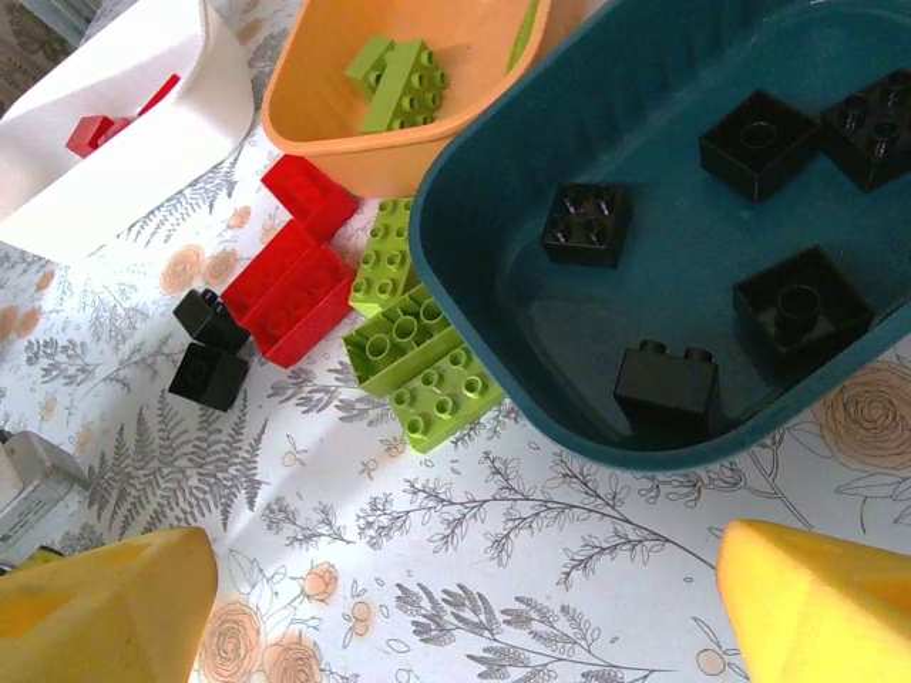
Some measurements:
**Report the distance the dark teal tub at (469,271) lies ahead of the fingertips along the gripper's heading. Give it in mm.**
171 mm

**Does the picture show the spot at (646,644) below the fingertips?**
Yes

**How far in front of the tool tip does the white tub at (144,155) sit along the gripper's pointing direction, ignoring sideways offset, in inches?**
13.3 in

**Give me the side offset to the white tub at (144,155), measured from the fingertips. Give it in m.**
0.220 m left

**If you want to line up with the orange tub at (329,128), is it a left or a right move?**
Left

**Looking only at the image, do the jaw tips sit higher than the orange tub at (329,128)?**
No

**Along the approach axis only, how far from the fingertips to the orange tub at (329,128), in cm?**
29.5 cm

